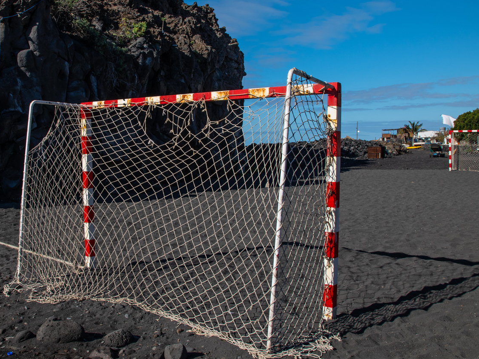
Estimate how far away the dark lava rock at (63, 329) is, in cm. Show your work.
Opposite edges: (37, 331), (84, 333)
Real size ≈ 34.9 cm
Size in the image = √((84 - 37)² + (333 - 331)²) = 47 px
Focal length ≈ 390 px
Depth = focal length × real size / size in the image = 390 × 34.9 / 47 = 289.6 cm
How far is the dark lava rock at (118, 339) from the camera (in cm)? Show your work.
Opposite edges: (104, 343), (131, 333)
Real size ≈ 21.3 cm
Size in the image = √((131 - 104)² + (343 - 333)²) = 29 px
Depth = focal length × real size / size in the image = 390 × 21.3 / 29 = 286.4 cm
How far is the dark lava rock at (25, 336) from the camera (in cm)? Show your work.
Opposite edges: (13, 340), (32, 332)
Real size ≈ 15.8 cm
Size in the image = √((32 - 13)² + (340 - 332)²) = 21 px
Depth = focal length × real size / size in the image = 390 × 15.8 / 21 = 293.4 cm
